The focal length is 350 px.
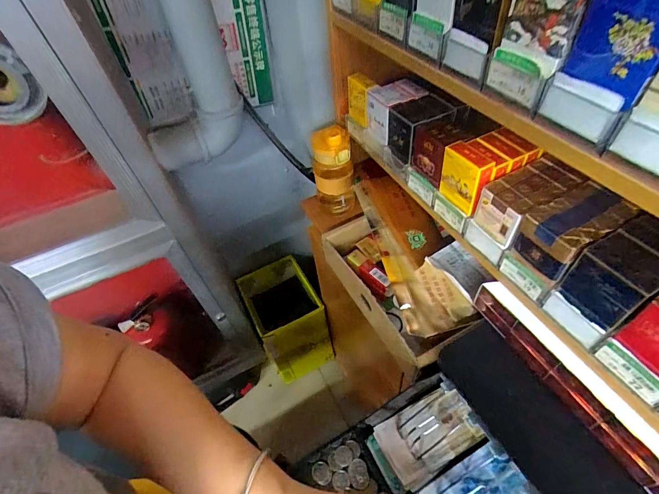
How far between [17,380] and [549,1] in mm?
438

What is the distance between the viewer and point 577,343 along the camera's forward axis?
0.347 m

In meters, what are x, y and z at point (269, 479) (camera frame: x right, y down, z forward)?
(-0.045, 0.172, 0.258)

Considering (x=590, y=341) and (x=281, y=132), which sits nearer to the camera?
(x=590, y=341)

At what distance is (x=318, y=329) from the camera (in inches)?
45.45

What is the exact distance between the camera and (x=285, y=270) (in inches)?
48.42

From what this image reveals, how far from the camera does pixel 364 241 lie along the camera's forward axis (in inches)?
25.26

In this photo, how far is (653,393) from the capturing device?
29.7cm

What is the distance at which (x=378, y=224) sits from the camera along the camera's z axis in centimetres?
64.3

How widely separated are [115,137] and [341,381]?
3.566 ft

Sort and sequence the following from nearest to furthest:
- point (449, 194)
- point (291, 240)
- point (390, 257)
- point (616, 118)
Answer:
point (616, 118)
point (449, 194)
point (390, 257)
point (291, 240)

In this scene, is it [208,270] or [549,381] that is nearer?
[549,381]

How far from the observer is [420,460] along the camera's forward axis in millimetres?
420

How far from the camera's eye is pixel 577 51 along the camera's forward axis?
25.4 cm

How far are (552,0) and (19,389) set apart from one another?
0.442 metres

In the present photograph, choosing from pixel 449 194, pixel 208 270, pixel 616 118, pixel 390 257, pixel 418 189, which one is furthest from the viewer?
pixel 208 270

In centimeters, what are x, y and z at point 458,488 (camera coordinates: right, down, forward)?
(14.4, 27.0, 39.0)

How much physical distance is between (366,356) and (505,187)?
94.5 centimetres

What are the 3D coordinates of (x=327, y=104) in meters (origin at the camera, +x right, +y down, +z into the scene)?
(-0.005, -0.369, 0.904)

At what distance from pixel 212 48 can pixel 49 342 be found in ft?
1.811

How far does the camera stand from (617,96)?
0.792 ft

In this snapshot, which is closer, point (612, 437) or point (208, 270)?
point (612, 437)

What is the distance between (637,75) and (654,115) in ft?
0.095
